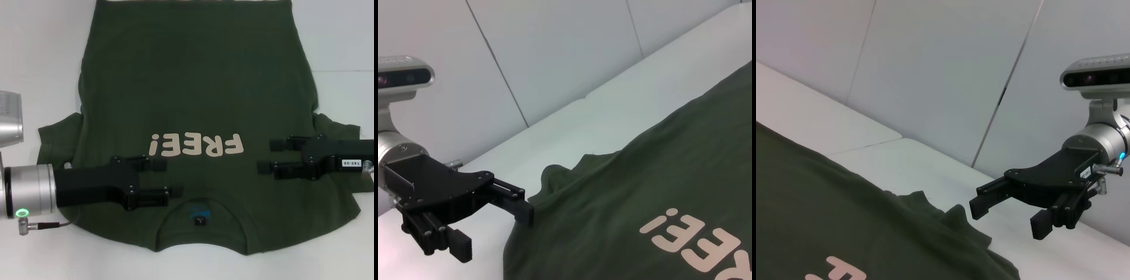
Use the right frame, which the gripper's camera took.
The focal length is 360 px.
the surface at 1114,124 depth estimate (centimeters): 43.4
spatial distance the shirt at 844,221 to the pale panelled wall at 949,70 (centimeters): 50.3
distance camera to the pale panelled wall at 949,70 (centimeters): 84.2
